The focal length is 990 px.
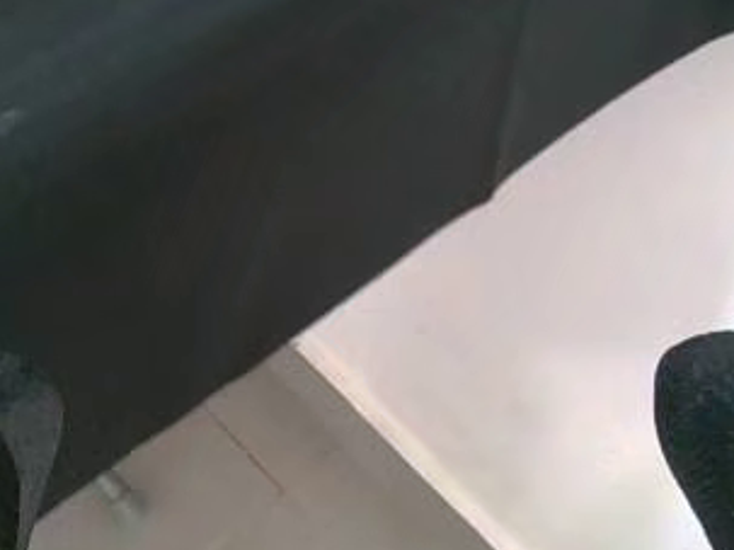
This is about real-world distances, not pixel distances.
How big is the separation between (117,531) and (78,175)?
29.46 inches

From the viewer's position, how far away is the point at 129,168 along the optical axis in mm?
202

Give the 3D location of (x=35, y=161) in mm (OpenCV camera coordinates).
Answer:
(-63, -22, 184)

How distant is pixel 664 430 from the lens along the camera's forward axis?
0.105 m

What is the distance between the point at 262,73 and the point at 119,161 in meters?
0.042

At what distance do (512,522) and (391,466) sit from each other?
4.89 inches

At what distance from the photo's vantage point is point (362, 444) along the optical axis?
0.944 m

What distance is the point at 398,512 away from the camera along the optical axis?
0.930m

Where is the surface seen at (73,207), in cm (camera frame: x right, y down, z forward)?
(-5.8, -1.3, 19.4)

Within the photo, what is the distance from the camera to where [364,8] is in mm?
239

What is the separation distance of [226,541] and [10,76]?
755 millimetres

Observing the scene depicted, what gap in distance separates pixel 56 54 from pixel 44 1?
0.055 feet

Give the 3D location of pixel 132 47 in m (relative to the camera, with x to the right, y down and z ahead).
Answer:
(-0.048, -0.047, 0.201)

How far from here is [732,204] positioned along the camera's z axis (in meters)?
0.523

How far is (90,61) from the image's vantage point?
196 mm

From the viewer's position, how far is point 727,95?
1.628 ft

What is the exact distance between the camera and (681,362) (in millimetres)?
102
